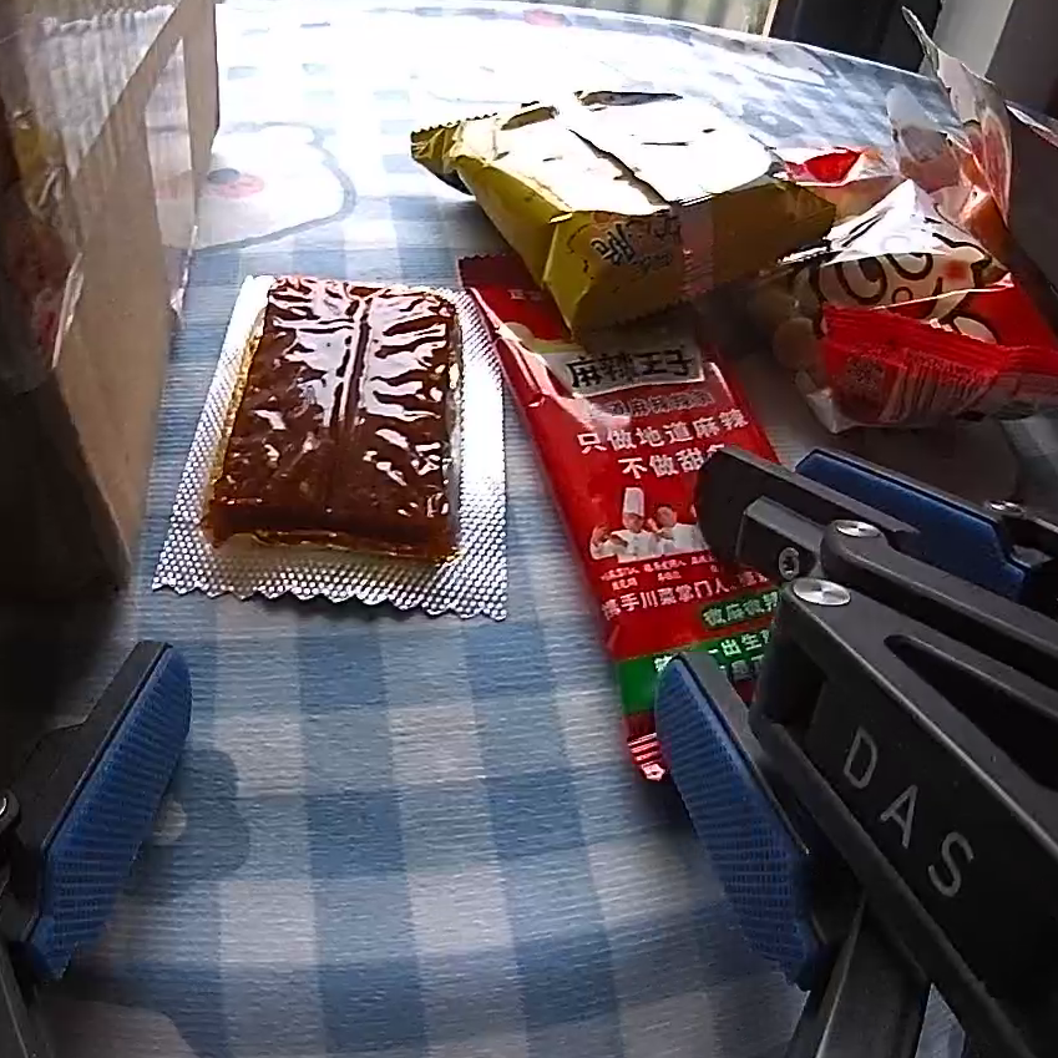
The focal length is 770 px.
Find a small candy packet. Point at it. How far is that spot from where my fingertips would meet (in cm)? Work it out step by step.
Where the fingertips would meet: at (421, 655), depth ≈ 13.1 cm
Small candy packet: at (347, 447), depth ≈ 15.1 cm
Ahead = object depth − fingertip depth = 15.1 − 13.1 = 2.0 cm
Right of the fingertips ≈ -1.5 cm
Down from the fingertips ≈ -3.6 cm
Straight-line distance = √(ahead² + right² + down²) = √(2.0² + (-1.5)² + (-3.6)²) = 4.4 cm
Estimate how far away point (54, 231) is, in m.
0.087
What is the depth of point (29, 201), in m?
0.077
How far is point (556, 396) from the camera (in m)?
0.170
